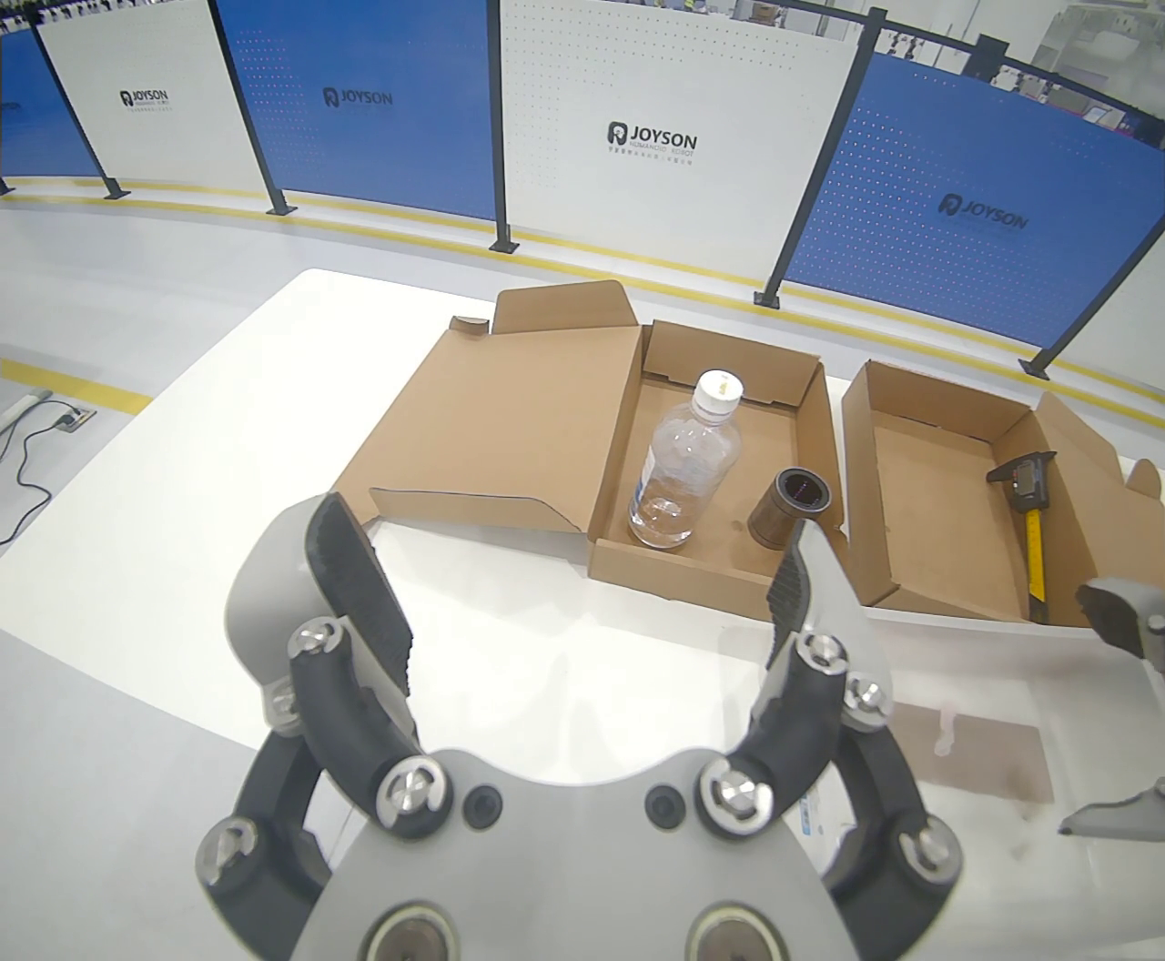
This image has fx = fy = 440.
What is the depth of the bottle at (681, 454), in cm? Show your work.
Actual size ≈ 6.2 cm
Opposite edges: (652, 437), (722, 480)
Apparent size = √((722 - 652)² + (480 - 437)²) = 82 px
Depth = focal length × actual size / apparent size = 440 × 6.2 / 82 = 33.3 cm
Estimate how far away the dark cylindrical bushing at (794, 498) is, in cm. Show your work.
Actual size ≈ 8.3 cm
Opposite edges: (754, 539), (818, 475)
Apparent size = √((818 - 754)² + (539 - 475)²) = 91 px
Depth = focal length × actual size / apparent size = 440 × 8.3 / 91 = 40.1 cm
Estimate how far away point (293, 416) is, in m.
0.497
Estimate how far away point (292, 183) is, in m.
2.456
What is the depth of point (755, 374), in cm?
52.6
